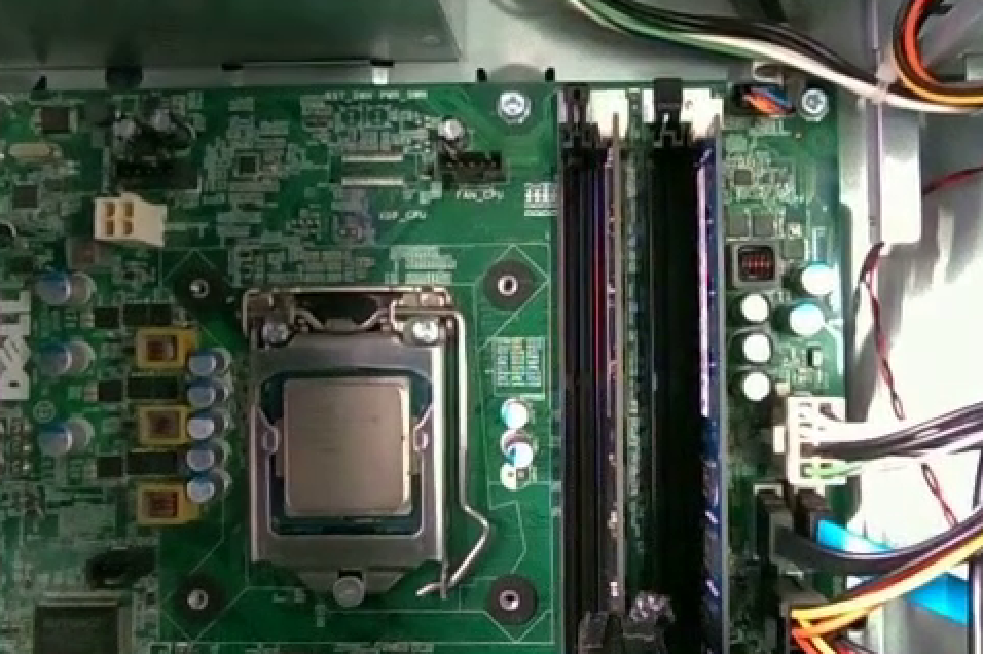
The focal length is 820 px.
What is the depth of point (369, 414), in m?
0.190
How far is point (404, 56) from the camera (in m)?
0.204
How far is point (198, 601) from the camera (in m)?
0.194
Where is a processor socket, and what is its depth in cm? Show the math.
Pixel: (346, 441)
Edges: (346, 377), (346, 519)
Span in pixels = 519 - 377 = 142 px
True span ~ 3.3 cm
Distance = focal length * true span / span in pixels = 820 * 3.3 / 142 = 19.1 cm
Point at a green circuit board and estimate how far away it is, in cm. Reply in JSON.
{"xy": [101, 381], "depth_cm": 19.6}
